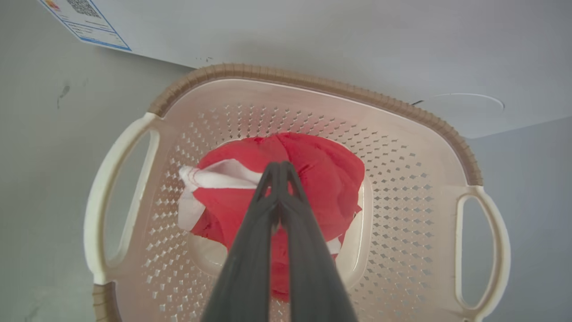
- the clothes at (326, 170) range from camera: 20.5 cm
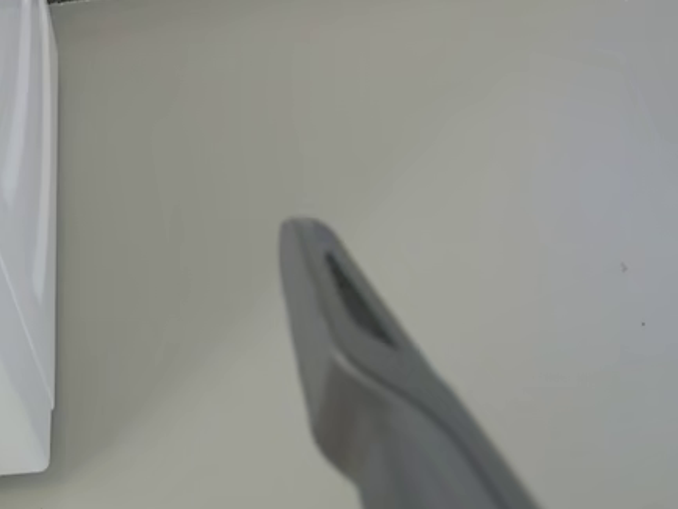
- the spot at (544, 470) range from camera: 55.8 cm
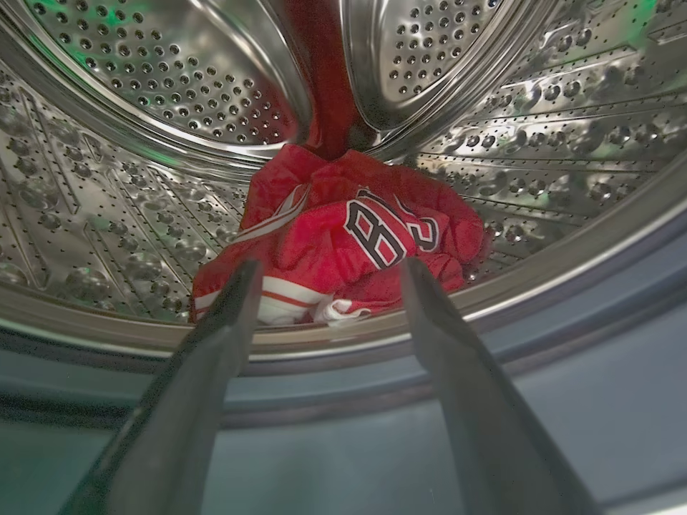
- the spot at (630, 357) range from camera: 13.9 cm
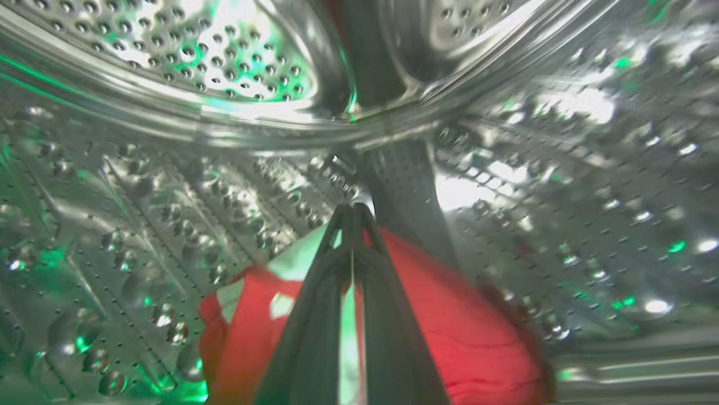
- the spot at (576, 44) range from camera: 22.7 cm
